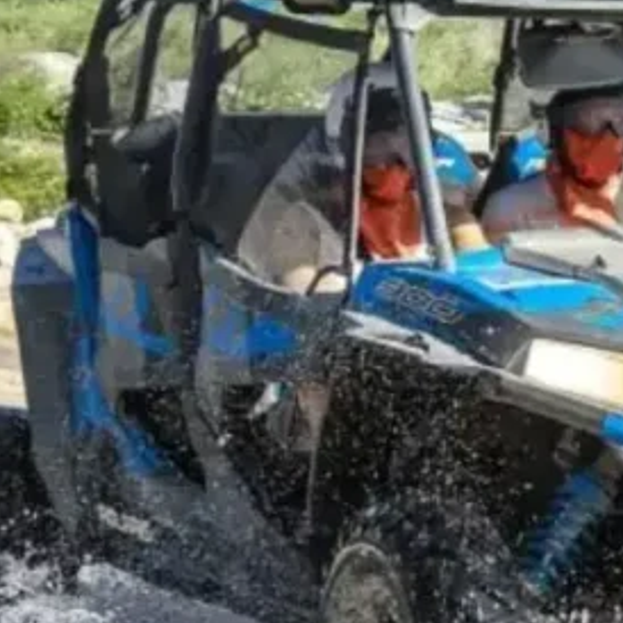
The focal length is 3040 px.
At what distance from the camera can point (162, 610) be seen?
8.97m

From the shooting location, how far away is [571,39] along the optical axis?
7361 mm

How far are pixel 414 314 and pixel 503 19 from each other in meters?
0.82

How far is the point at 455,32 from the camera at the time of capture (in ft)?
23.9

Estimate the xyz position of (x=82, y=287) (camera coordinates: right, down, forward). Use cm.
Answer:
(-62, -6, 825)

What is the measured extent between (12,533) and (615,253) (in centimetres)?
273

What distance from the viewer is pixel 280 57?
24.1ft

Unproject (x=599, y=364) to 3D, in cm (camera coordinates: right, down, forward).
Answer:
(58, 11, 608)

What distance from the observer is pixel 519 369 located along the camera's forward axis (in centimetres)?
606

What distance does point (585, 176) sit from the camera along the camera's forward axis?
7380 millimetres

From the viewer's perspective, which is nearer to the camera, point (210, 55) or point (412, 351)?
point (412, 351)

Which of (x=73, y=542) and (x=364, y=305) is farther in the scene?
(x=73, y=542)

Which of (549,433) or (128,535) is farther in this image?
(128,535)

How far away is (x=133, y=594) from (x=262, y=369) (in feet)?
7.41

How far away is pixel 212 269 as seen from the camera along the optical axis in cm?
722

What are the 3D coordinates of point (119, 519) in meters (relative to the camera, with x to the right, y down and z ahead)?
(-0.51, 0.55, 8.06)

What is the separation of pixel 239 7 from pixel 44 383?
147 centimetres

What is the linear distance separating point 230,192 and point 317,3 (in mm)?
533

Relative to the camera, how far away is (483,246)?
6.89 metres

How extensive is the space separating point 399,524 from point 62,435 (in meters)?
2.28

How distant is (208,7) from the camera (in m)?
7.52
